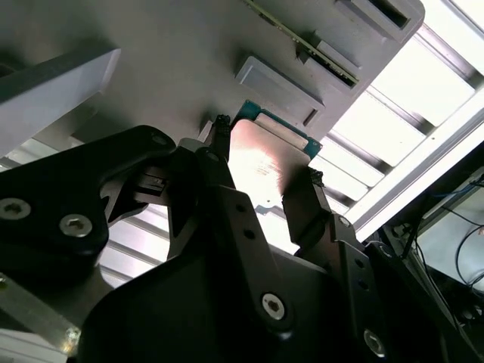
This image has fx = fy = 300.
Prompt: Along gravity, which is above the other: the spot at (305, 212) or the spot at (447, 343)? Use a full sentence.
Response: The one that's higher is the spot at (447, 343).

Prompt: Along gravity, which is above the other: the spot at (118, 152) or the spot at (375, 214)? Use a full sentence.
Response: The one that's higher is the spot at (118, 152).

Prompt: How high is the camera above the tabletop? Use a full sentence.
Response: The lens's height over the tabletop is 19.5 cm.

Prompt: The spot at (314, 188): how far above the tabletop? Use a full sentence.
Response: Measured up from the tabletop, the spot at (314, 188) is at 8.4 cm.

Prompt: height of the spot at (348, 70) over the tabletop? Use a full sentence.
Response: Measured up from the tabletop, the spot at (348, 70) is at 2.8 cm.

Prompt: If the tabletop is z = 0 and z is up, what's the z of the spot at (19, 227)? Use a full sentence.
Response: Relative to the tabletop, the height of the spot at (19, 227) is 15.2 cm.

